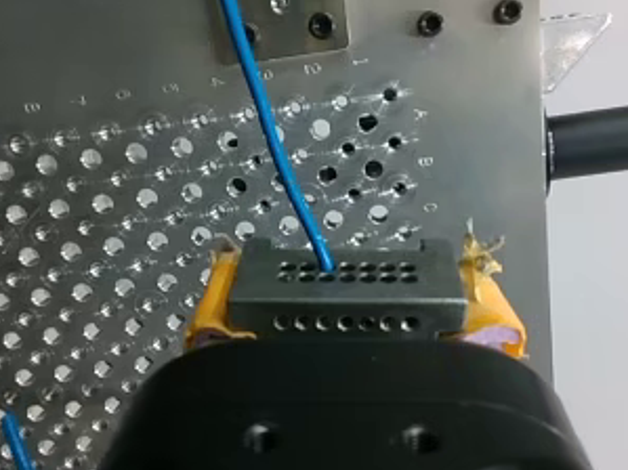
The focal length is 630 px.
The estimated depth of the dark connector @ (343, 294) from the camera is 5 inches.
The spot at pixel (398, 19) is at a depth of 10 inches.
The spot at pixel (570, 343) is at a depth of 12 inches.
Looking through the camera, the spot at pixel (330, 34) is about 10 inches away.
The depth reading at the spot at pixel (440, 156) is 10 inches.
